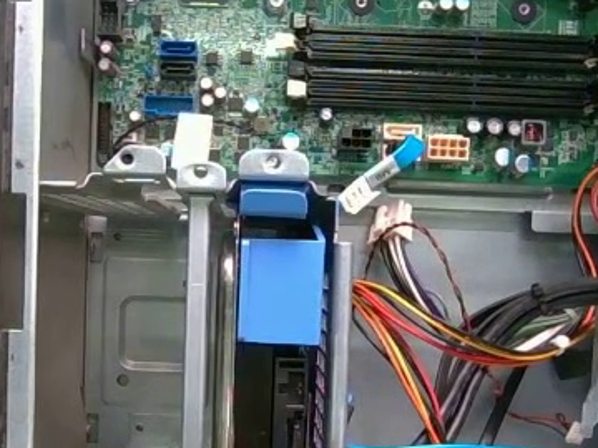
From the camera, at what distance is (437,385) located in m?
0.266

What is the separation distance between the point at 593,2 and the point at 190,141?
7.78 inches

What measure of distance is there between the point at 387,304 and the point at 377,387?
6.9 cm

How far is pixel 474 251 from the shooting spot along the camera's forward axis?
0.320 meters

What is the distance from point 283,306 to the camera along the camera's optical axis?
16.2 centimetres

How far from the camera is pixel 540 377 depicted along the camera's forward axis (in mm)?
325

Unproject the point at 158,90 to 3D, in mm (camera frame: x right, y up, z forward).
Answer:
(-64, 60, 299)

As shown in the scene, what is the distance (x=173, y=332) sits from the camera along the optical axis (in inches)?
12.18

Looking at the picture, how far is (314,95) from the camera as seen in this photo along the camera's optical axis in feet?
0.977

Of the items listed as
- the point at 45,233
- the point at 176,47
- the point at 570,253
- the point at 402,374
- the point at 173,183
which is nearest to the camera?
the point at 173,183

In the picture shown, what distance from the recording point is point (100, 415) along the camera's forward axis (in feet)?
0.993

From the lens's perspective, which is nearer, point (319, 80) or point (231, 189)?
point (231, 189)

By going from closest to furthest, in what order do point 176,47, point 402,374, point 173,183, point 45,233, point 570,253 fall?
point 173,183
point 45,233
point 402,374
point 176,47
point 570,253

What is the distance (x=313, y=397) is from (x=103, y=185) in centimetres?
8.0

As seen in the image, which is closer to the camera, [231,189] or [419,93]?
[231,189]

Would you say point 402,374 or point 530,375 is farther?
point 530,375

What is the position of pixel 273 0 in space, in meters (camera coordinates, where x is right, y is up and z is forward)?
(-0.012, 0.100, 0.304)

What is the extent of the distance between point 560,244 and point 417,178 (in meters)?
0.077

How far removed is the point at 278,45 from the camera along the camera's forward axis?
0.952 feet

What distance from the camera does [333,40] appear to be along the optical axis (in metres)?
0.301

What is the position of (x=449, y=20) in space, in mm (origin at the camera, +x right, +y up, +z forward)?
(68, 92, 312)

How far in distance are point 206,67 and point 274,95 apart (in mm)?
33
